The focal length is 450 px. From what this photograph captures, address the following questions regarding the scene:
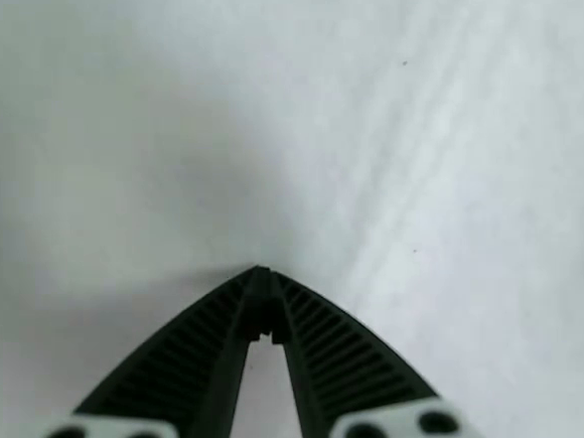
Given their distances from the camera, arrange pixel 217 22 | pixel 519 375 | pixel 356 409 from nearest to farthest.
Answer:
pixel 356 409, pixel 217 22, pixel 519 375

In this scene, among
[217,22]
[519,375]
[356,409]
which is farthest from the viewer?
[519,375]

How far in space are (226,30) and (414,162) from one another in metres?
0.06

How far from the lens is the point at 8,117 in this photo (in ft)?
0.38

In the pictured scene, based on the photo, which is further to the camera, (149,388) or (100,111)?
(100,111)

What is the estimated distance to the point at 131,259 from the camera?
0.416 feet

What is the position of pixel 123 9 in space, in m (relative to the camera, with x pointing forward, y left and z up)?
(0.107, 0.040, 0.049)

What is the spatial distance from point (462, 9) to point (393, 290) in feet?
0.23

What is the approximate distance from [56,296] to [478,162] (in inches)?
4.76

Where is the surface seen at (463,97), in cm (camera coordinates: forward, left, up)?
(10.7, -4.1, 2.9)

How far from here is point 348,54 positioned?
10.6cm

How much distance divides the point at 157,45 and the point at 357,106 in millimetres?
50

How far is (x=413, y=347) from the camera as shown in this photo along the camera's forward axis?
0.13 meters

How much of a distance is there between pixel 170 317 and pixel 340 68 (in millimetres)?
83

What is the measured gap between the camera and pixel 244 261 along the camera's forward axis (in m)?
0.12

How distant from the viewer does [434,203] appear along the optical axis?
0.379 ft

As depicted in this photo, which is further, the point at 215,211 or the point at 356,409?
the point at 215,211

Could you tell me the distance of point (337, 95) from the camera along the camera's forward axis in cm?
10.9

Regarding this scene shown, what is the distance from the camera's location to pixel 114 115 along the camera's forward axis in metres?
0.12

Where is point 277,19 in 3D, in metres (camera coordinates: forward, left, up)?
(0.105, 0.003, 0.046)

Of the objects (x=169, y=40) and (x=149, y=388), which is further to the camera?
(x=169, y=40)

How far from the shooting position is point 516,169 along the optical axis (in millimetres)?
111

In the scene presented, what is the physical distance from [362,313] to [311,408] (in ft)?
0.16
